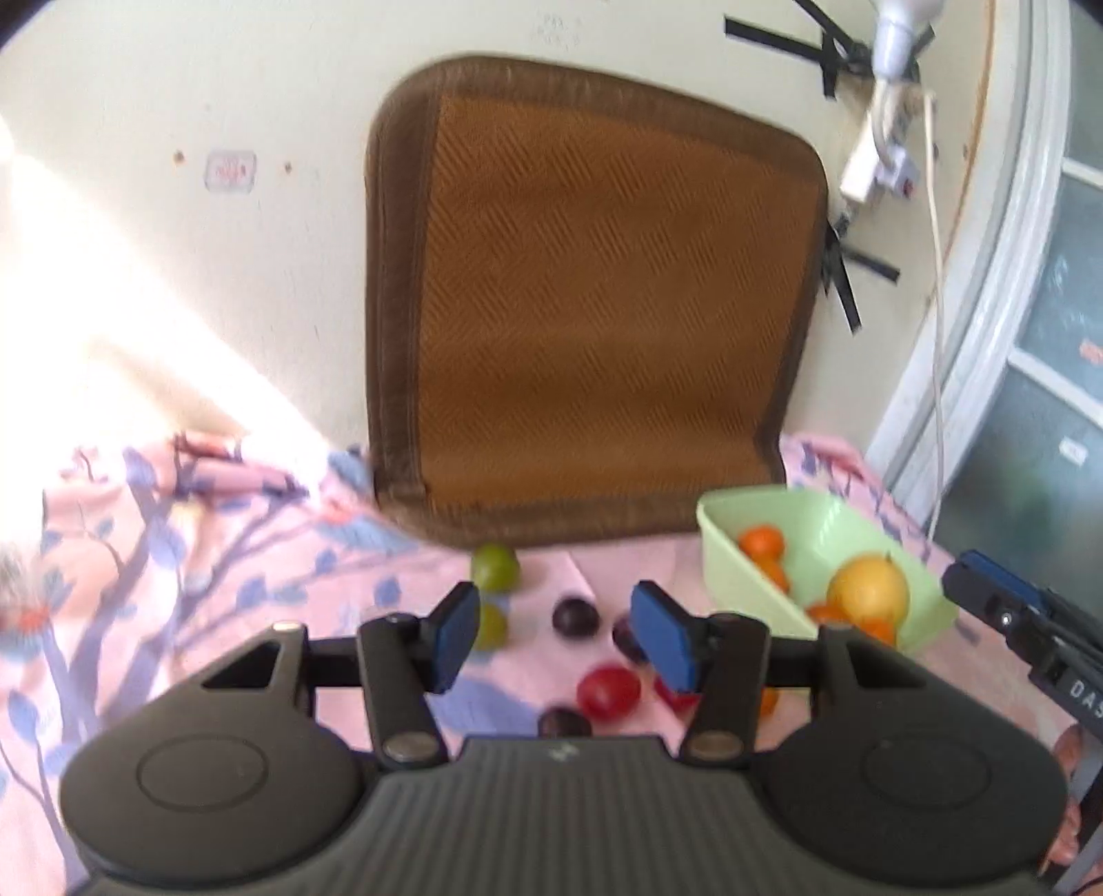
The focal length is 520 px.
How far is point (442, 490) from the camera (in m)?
0.368
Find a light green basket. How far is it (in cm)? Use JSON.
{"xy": [825, 533], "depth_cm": 39.9}
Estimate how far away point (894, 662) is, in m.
0.074
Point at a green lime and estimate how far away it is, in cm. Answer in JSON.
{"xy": [496, 571], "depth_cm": 28.5}
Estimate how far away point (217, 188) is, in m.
0.229
